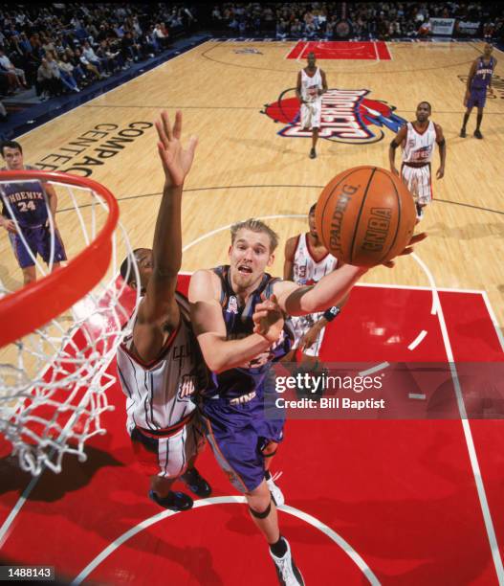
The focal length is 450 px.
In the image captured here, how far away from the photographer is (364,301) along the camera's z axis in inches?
197

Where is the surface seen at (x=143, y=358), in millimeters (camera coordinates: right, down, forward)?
(-510, 309, 2125)

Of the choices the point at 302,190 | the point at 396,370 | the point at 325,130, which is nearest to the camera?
the point at 396,370

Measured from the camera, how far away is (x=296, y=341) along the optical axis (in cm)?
402

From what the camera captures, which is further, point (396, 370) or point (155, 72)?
point (155, 72)

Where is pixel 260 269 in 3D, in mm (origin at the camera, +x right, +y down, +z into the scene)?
(46, -126, 2422)

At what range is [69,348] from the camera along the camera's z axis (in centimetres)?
378

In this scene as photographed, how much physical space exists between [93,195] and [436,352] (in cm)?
346

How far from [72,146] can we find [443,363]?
8.48m

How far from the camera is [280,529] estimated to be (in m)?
2.95

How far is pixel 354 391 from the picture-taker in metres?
3.96

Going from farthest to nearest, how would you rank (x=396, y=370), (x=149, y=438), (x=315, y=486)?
1. (x=396, y=370)
2. (x=315, y=486)
3. (x=149, y=438)

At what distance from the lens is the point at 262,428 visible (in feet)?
8.17

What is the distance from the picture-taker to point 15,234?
419 centimetres

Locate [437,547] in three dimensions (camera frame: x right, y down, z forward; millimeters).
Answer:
(1174, 1607, 2850)

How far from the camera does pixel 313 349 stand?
3834 mm

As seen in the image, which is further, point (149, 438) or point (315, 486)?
point (315, 486)

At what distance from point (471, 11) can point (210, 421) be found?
94.3ft

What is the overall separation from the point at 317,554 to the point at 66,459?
6.39 feet

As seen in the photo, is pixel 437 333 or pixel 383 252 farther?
pixel 437 333

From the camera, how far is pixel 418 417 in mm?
3666

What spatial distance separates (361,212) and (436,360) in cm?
269

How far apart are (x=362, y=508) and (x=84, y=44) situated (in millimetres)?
16914
